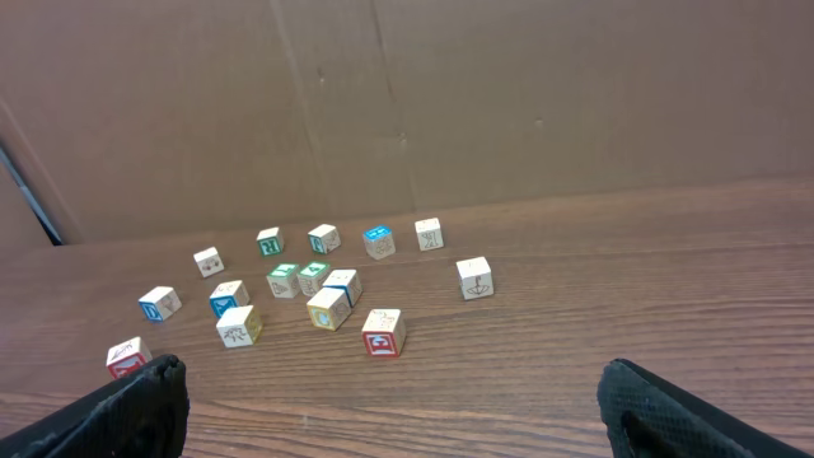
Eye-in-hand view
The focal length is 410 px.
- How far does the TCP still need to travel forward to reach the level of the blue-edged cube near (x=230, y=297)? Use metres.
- 0.324 m ahead.
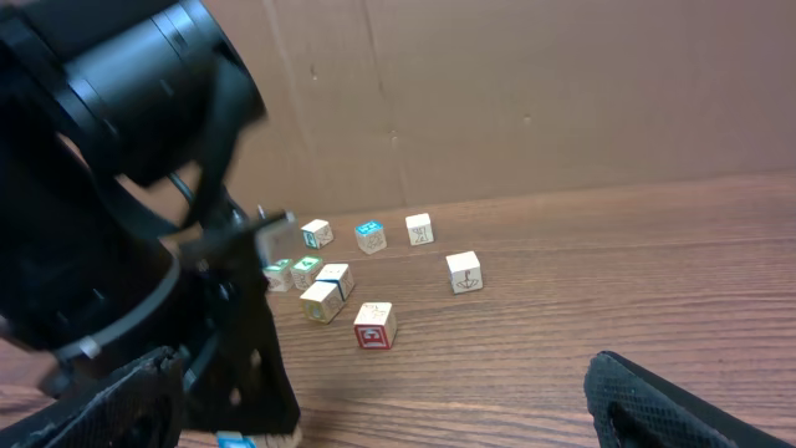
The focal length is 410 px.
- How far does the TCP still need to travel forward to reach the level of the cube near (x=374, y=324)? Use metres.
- 0.217 m ahead.
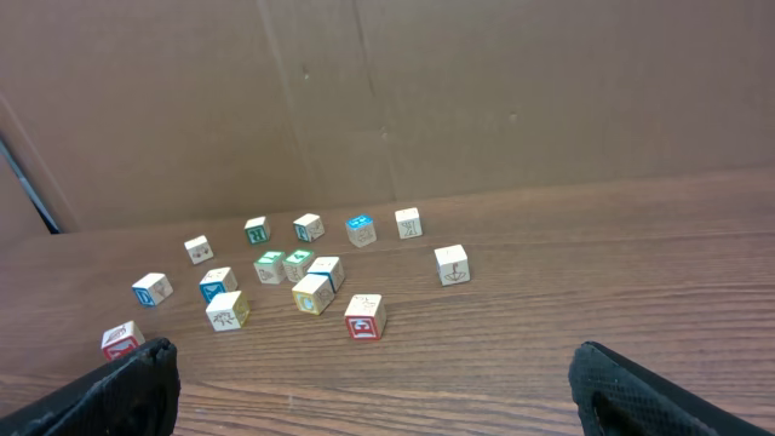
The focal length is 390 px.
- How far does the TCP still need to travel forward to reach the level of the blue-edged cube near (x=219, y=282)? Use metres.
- 0.324 m ahead.
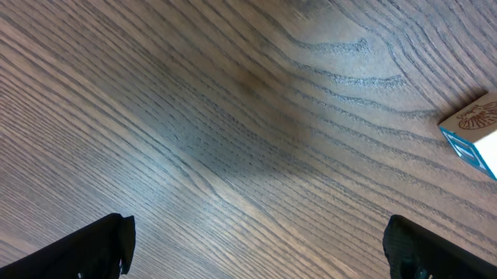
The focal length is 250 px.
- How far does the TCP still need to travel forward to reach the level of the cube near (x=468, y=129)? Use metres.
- 0.048 m ahead.
